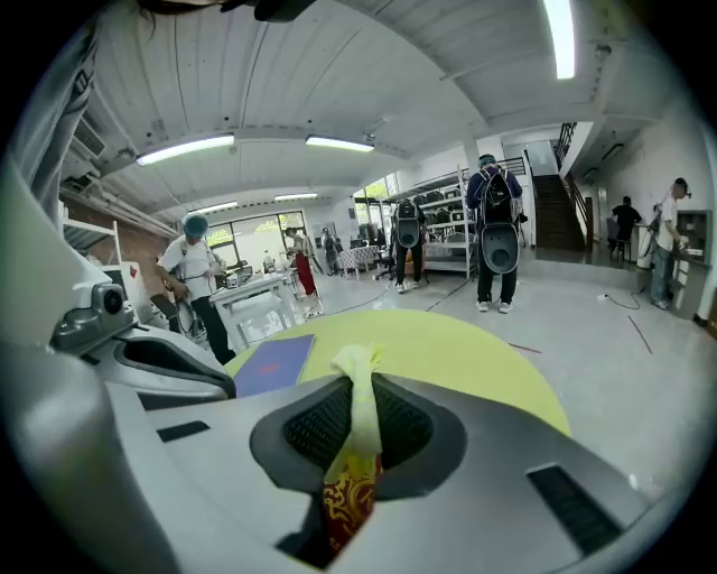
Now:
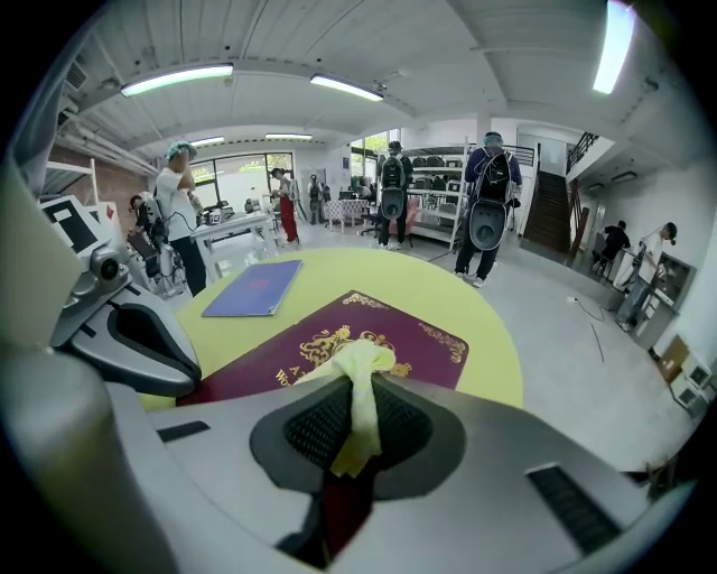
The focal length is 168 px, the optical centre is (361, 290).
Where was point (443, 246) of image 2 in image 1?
[459, 276]
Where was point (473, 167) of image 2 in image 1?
[473, 194]
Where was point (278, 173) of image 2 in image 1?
[291, 232]
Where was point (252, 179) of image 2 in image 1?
[268, 239]
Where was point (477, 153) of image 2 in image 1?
[474, 178]
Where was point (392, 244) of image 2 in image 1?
[408, 284]
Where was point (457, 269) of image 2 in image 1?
[480, 299]
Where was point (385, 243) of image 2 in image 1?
[402, 283]
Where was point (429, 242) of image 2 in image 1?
[445, 275]
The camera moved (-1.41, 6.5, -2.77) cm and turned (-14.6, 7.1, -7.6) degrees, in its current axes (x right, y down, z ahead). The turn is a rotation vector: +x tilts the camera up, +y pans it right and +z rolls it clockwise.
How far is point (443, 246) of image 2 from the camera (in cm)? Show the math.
Same point in image 1: (459, 276)
Lens distortion: too large to triangulate
Depth by eye ~ 315.6 cm
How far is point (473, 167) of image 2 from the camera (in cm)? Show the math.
Same point in image 1: (473, 194)
Lens distortion: too large to triangulate
Depth by eye ~ 128.5 cm
